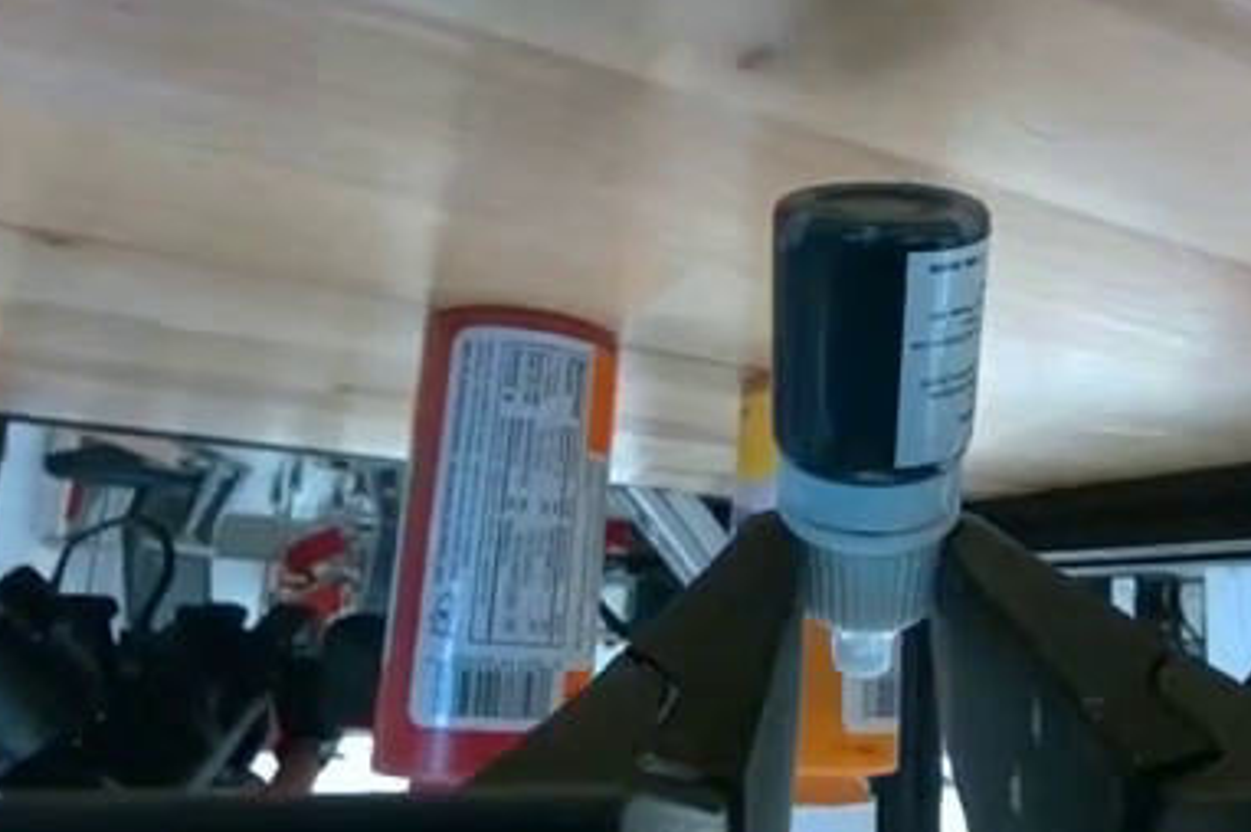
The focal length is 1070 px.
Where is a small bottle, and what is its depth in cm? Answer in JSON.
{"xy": [879, 244], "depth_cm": 8.8}
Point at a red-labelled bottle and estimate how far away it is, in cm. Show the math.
Position in the image: (496, 614)
Edges: (405, 537), (600, 562)
Size in the image = √((600 - 405)² + (562 - 537)²) = 197 px
Actual size ≈ 3.1 cm
Depth = focal length · actual size / size in the image = 1070 · 3.1 / 197 = 16.8 cm
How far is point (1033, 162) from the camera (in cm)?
11.8
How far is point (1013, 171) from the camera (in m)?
0.120
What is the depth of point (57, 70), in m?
0.108
